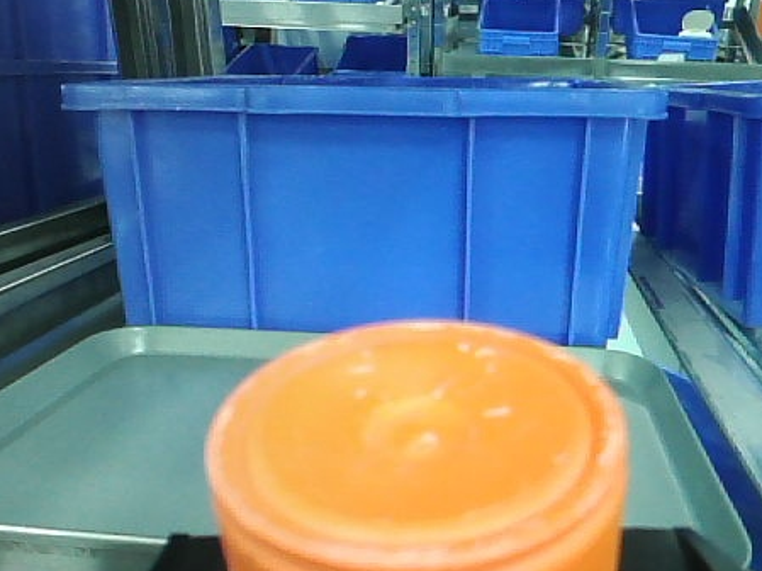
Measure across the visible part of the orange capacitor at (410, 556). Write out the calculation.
Physical size: about 4.0 cm
Opposite edges: (224, 556), (620, 556)
Size in the image = 620 - 224 = 396 px
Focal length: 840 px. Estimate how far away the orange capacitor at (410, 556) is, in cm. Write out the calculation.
Depth = focal length * physical size / size in the image = 840 * 4.0 / 396 = 8.5 cm
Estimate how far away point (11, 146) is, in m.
0.856
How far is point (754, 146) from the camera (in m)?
0.623
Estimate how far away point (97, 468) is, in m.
0.399
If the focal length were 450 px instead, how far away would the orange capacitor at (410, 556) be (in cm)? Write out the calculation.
Depth = focal length * physical size / size in the image = 450 * 4.0 / 396 = 4.5 cm
